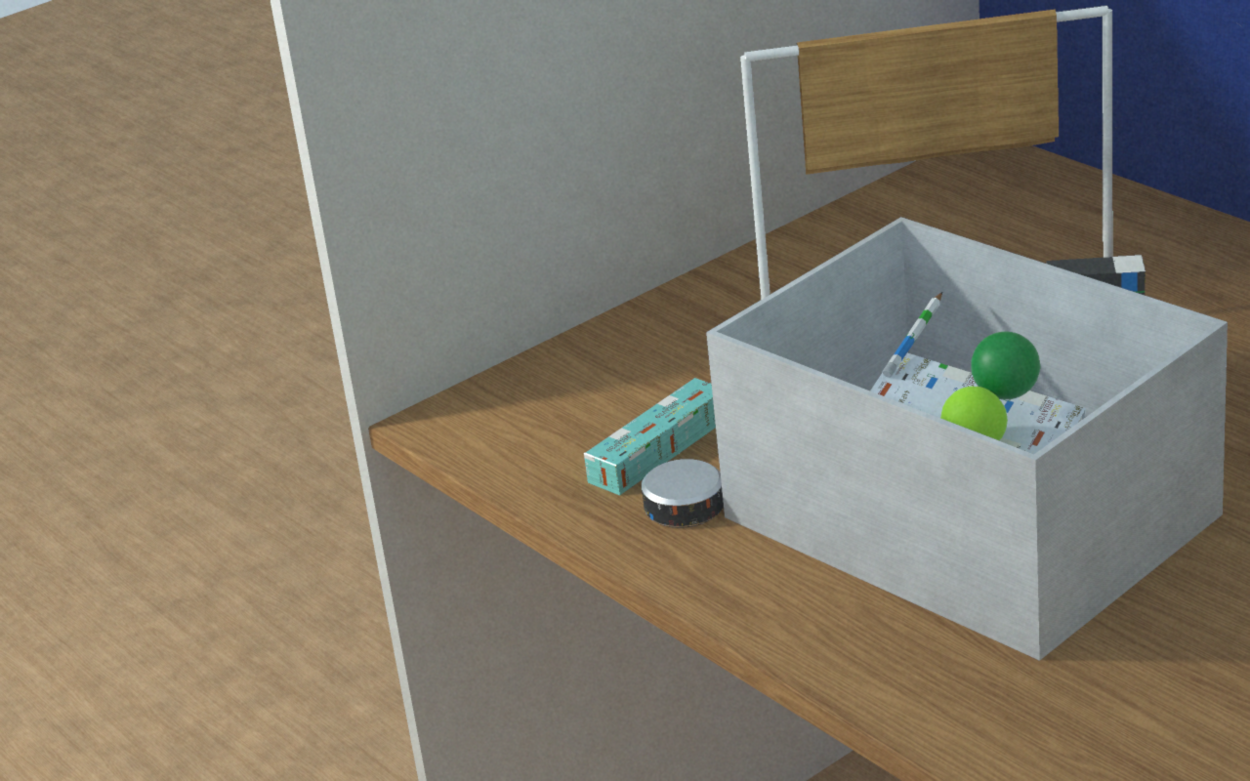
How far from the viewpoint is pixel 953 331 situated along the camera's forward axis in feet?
8.352

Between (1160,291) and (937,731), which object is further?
(1160,291)

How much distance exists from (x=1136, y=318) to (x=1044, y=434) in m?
0.146

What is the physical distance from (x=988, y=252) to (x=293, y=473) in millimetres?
2140

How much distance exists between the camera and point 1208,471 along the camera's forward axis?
234.1 cm

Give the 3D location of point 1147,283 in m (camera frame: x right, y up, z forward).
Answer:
(0.613, 0.125, 2.810)

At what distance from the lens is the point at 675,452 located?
258.8 centimetres

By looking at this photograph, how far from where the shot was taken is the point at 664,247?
114.81 inches

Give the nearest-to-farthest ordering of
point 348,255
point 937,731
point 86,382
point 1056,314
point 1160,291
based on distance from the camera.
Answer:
point 937,731 → point 1056,314 → point 348,255 → point 1160,291 → point 86,382

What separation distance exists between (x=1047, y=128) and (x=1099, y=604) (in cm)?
58.2

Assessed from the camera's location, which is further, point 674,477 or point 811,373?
point 674,477

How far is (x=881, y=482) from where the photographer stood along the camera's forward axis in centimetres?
227.3

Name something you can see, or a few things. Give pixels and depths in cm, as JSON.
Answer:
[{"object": "pencil", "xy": [912, 336], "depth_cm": 243.5}, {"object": "ball", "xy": [1006, 364], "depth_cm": 229.9}]

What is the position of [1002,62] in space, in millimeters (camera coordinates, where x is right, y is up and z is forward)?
(401, 348, 2546)

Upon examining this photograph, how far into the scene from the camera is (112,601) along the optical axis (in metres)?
4.046

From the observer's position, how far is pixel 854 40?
252.2 centimetres

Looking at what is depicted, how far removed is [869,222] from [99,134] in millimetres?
3212

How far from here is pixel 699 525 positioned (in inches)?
97.25
